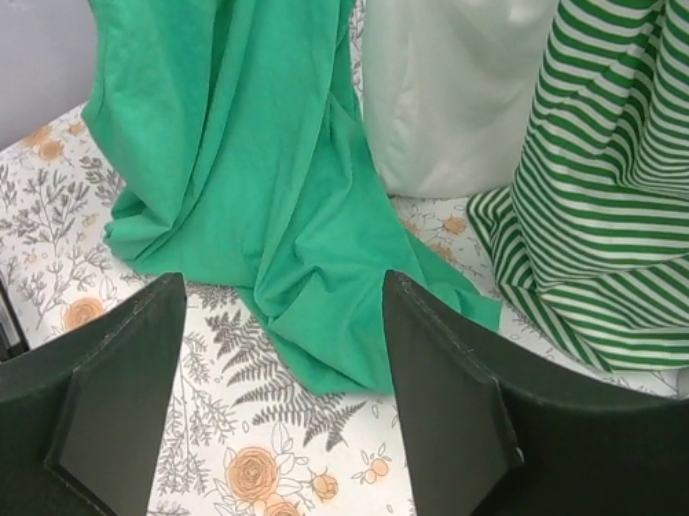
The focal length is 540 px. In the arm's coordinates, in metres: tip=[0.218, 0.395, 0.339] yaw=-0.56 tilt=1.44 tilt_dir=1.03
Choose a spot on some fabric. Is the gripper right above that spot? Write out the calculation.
Fabric: pixel (604, 240)
Where the gripper would land: (349, 461)
Offset right in the image ≈ 0.174 m
Offset up in the image ≈ 0.106 m
Image right, in the arm's axes = (cos(yaw), sin(yaw)) = (cos(-0.56), sin(-0.56)) = (0.847, -0.531)
Image up, in the arm's axes = (-sin(yaw), cos(yaw)) = (0.531, 0.847)
Move = offset right · image right + offset up · image up = 0.174 · (0.847, -0.531) + 0.106 · (0.531, 0.847) = (0.204, -0.003) m
Target = tip + move = (0.218, 0.395) + (0.204, -0.003) = (0.422, 0.392) m
Length of the move = √(0.204² + (-0.003)²) = 0.204 m
Lined up (within 0.02 m)? 0.204 ≥ 0.02, so no
